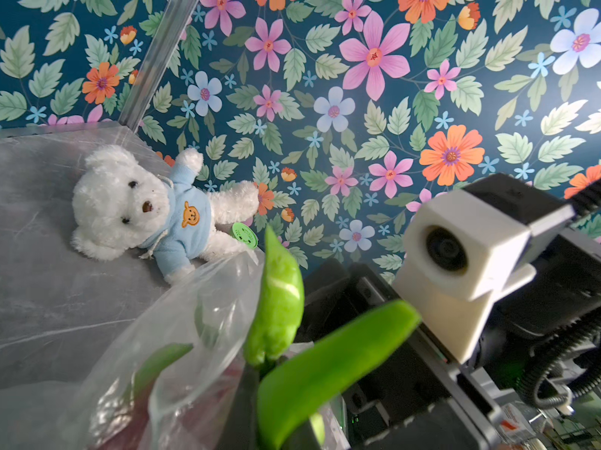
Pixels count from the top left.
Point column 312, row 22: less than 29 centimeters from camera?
No.
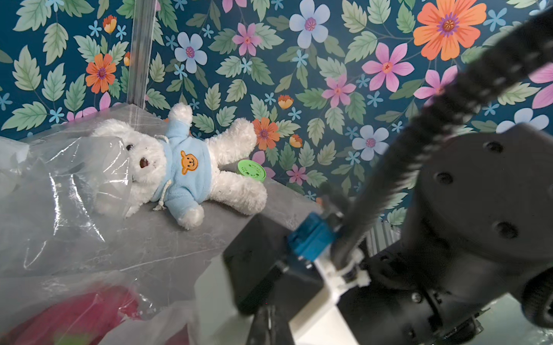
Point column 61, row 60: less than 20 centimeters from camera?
No.
